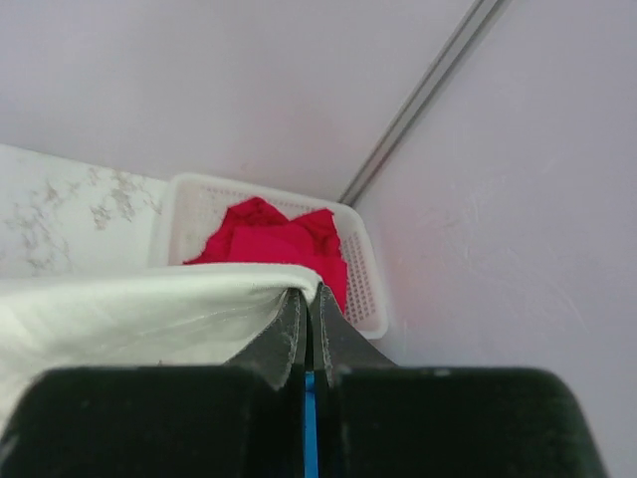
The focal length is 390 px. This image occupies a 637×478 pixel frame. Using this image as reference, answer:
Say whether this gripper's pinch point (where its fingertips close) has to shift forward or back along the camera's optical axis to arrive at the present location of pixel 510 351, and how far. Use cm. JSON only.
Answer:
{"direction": "forward", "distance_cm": 25.5}

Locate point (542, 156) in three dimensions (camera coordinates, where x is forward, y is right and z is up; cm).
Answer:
(40.7, 23.8, 8.8)

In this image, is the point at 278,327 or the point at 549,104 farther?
the point at 549,104

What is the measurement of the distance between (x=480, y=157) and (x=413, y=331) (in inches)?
9.92

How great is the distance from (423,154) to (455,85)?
0.107m

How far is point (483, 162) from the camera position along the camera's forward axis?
484 mm

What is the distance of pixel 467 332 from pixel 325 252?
1.015 feet

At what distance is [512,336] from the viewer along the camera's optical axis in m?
0.404

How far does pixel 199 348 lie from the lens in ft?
0.507

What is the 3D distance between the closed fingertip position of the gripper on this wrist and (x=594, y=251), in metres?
0.316

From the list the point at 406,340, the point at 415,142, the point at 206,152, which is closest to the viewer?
the point at 406,340

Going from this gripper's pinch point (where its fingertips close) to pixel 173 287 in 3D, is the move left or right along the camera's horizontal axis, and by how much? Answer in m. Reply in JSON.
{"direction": "left", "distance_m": 0.050}

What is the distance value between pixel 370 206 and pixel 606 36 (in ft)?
1.387

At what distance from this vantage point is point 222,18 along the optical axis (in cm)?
50.4

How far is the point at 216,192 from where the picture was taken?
0.640 metres

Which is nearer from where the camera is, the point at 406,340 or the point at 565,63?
the point at 565,63

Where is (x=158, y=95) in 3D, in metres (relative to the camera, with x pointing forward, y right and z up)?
(0.582, -0.238, 0.218)

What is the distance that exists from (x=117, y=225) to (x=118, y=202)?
4.9 centimetres

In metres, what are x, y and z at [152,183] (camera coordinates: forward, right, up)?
(0.704, -0.298, 0.102)

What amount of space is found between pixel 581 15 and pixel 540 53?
4.7cm

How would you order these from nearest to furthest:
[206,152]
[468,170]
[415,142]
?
1. [468,170]
2. [415,142]
3. [206,152]

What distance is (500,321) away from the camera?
42.1 centimetres

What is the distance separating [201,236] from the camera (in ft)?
2.201

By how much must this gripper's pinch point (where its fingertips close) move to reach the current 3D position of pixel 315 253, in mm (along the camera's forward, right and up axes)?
(556, -1, -4)

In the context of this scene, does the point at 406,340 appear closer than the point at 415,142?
Yes

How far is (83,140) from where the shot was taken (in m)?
0.634

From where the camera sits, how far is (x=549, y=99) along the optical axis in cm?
41.1
